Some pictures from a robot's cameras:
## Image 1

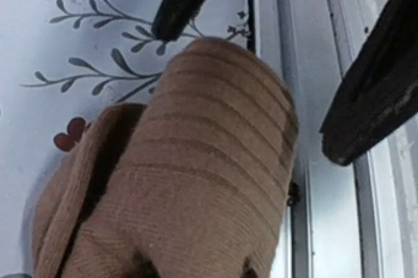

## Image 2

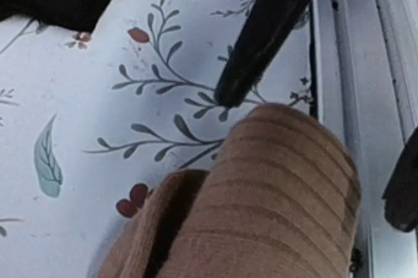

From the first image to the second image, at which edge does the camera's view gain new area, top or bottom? Top
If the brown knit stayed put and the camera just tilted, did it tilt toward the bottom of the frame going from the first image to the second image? No
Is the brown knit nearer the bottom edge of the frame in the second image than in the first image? Yes
